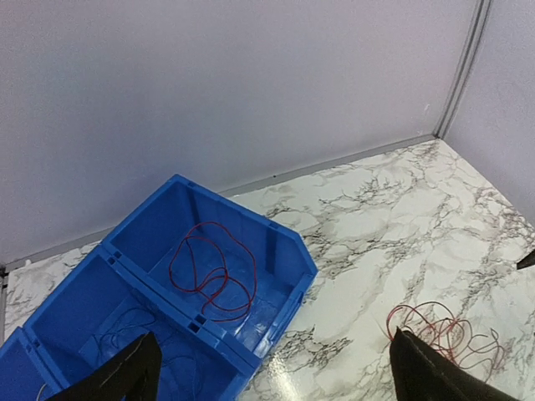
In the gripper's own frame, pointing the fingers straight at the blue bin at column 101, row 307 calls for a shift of 0.242 m to the left and 0.179 m down.
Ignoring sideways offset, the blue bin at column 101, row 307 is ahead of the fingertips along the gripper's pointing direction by 0.178 m.
